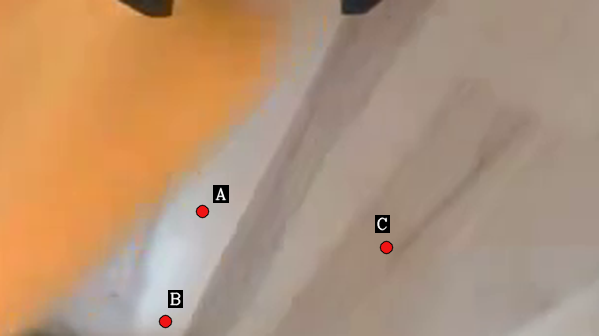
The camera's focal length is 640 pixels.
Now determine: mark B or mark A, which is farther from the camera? Mark B
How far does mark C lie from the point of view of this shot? 0.297 meters
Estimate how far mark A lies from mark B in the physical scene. 0.138 meters
